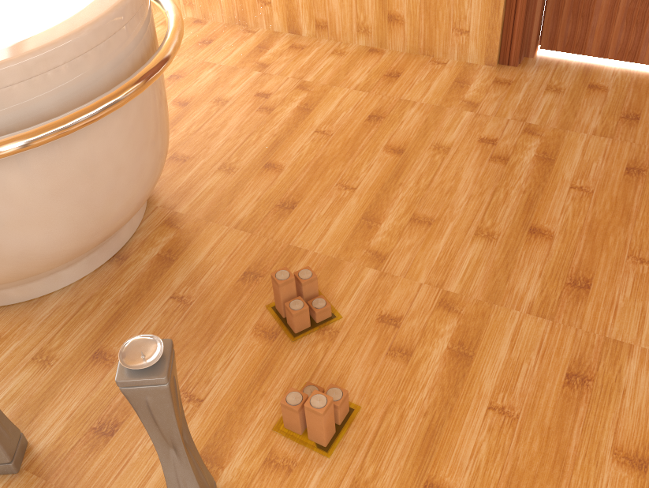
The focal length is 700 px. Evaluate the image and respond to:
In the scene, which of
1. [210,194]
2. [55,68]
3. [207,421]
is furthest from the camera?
[210,194]

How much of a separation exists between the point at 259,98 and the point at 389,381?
133 centimetres

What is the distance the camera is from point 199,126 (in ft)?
7.90

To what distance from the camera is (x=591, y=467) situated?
1385 mm

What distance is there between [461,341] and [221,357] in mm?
563

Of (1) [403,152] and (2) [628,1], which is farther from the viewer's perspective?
(2) [628,1]

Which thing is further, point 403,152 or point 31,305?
point 403,152

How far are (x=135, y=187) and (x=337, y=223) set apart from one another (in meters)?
0.57

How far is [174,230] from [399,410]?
864mm

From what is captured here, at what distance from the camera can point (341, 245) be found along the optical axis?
1.91 meters

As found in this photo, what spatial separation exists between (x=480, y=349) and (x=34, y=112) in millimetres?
1094

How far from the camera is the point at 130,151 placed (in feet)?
5.43

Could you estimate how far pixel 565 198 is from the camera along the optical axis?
201cm

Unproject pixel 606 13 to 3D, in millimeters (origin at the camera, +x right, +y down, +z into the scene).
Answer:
(984, -807, 2458)

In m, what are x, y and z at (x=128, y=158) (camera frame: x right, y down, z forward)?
(-0.47, -0.20, 1.66)

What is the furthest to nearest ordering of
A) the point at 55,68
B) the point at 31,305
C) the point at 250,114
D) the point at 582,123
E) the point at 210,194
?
1. the point at 250,114
2. the point at 582,123
3. the point at 210,194
4. the point at 31,305
5. the point at 55,68

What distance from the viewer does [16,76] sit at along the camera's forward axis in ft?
4.38

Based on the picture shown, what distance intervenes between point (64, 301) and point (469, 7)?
1700mm

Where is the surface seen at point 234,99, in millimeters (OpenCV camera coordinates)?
(-327, -526, 2537)

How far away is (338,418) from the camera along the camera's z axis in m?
1.47

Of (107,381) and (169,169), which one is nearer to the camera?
(107,381)

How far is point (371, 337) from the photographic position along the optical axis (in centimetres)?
166

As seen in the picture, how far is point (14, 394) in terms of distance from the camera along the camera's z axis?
1.59 metres
